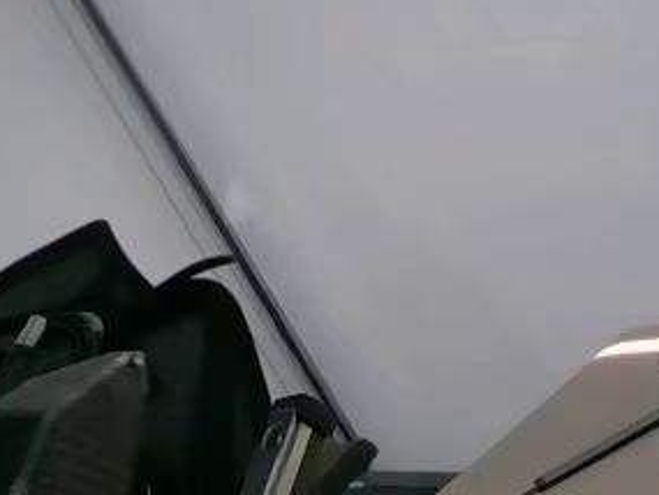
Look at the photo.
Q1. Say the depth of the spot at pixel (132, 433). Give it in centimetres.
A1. Looks like 9.6 centimetres.

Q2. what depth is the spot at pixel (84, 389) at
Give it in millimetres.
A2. The camera is 84 millimetres from the spot at pixel (84, 389).

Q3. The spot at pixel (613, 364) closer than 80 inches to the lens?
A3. Yep

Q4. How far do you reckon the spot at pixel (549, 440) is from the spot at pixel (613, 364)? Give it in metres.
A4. Around 0.112 metres.

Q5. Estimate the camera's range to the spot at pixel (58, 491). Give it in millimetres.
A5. 73 millimetres.

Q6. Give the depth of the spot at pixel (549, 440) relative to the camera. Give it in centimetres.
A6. Around 79.0 centimetres.

